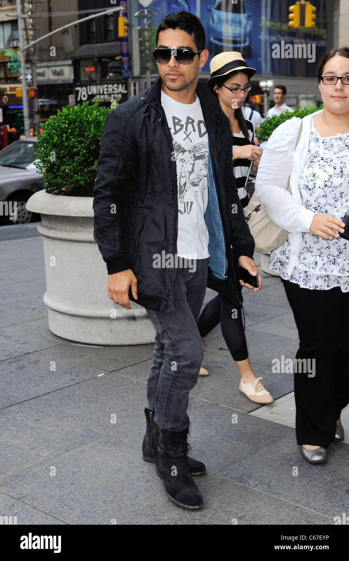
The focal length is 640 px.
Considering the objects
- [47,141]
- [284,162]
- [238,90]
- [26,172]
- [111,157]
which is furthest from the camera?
[26,172]

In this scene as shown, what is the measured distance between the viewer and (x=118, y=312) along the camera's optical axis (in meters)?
4.96

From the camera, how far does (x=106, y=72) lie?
39.1 meters

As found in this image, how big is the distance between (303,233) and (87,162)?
2258mm

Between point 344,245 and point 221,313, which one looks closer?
point 344,245

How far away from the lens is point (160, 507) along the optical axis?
2920mm

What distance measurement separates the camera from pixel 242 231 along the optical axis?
3.29m

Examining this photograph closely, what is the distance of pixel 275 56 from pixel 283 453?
41.6 metres

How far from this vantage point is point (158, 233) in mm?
2824

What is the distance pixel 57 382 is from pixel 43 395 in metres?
0.23

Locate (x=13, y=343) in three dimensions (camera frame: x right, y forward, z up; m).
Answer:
(-1.32, 5.26, -0.52)

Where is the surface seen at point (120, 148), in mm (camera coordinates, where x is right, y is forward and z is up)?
(-234, 2750, 569)

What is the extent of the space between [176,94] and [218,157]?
0.37 m

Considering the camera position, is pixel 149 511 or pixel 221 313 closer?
pixel 149 511

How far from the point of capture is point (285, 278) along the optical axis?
3357mm

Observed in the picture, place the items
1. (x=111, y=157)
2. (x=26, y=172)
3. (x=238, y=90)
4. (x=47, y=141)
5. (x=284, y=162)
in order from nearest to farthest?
1. (x=111, y=157)
2. (x=284, y=162)
3. (x=238, y=90)
4. (x=47, y=141)
5. (x=26, y=172)

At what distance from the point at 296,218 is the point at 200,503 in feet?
4.65

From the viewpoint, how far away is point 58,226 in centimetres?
512

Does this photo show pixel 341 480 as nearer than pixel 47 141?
Yes

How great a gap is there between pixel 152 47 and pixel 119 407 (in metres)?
33.0

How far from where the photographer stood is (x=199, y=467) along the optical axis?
3.21 meters

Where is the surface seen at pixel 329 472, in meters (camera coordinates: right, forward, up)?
(0.79, 3.27, -0.98)

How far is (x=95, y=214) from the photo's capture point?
2809mm
